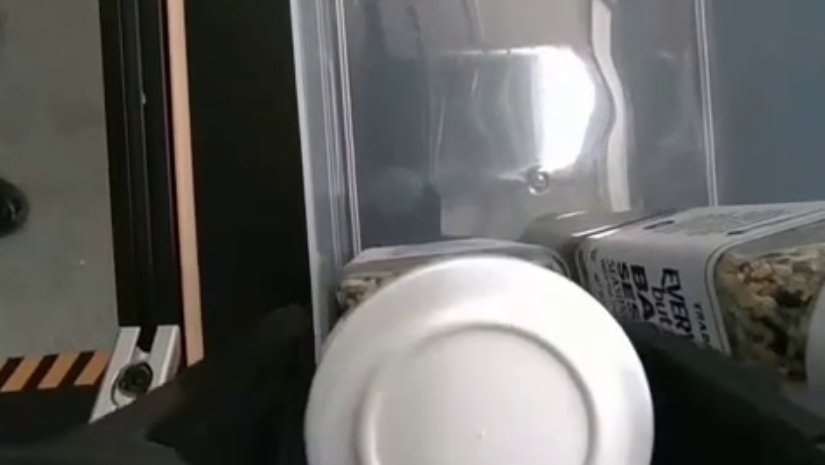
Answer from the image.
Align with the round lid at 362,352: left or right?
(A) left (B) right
A
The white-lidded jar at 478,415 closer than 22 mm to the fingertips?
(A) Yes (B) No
B
